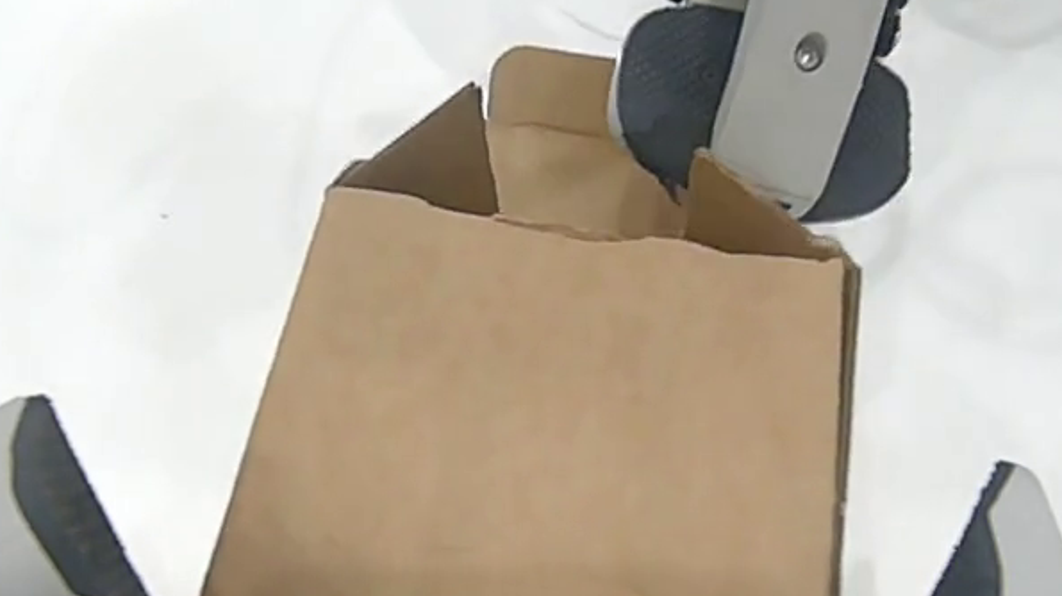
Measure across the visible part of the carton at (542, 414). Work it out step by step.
Actual size ~ 8.0 cm
Opposite edges: (271, 366), (844, 468)
Size in the image = sqrt((844 - 271)**2 + (468 - 366)**2) = 582 px
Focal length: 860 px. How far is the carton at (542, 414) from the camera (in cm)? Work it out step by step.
Distance = focal length * actual size / size in the image = 860 * 8.0 / 582 = 11.8 cm
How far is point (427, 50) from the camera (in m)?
0.25
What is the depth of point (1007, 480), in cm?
11.4
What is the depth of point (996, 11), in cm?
25.6
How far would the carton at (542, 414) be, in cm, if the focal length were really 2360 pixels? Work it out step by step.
Distance = focal length * actual size / size in the image = 2360 * 8.0 / 582 = 32.4 cm
